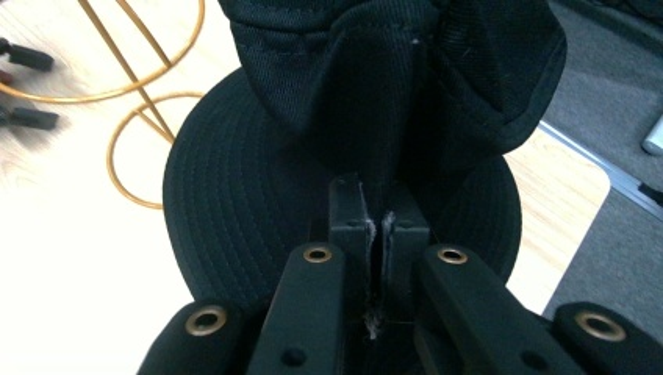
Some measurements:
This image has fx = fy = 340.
- Give me the depth of the spot at pixel (521, 157).
A) 144 millimetres
B) 248 millimetres
C) 84 millimetres
D) 426 millimetres
- D
- i need the depth for the spot at pixel (457, 263)
A) 47 millimetres
B) 70 millimetres
- B
- the spot at pixel (129, 317) further than 200 millimetres from cam
A) Yes
B) No
- A
- What distance separates the spot at pixel (635, 61) from the camera?
A) 6052 millimetres
B) 2931 millimetres
C) 1419 millimetres
D) 687 millimetres
- C
